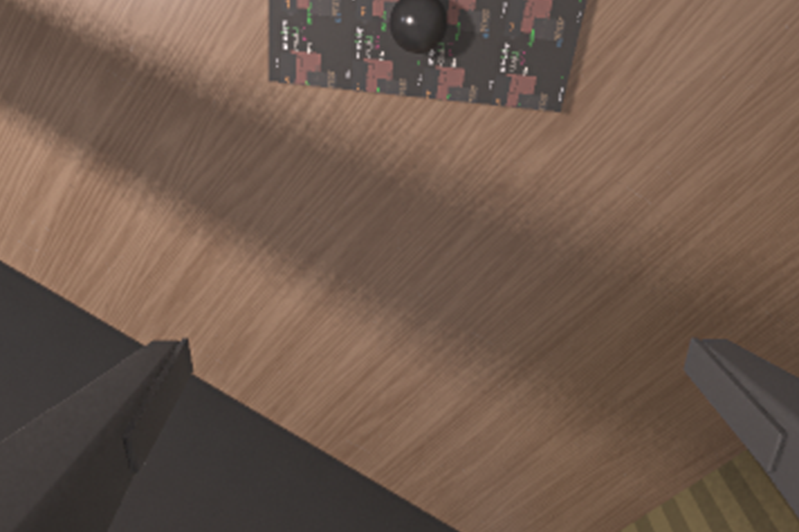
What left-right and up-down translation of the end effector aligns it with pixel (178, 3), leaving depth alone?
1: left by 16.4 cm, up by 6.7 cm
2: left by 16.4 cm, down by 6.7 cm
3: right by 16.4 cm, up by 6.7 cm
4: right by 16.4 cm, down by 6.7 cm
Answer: 1
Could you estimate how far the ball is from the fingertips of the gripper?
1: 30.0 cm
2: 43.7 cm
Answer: 1
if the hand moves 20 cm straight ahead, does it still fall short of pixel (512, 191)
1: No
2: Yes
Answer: 2
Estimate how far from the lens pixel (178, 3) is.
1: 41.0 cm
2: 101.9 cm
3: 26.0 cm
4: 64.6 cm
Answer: 1
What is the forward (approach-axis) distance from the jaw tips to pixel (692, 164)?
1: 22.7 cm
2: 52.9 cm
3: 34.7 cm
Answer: 3
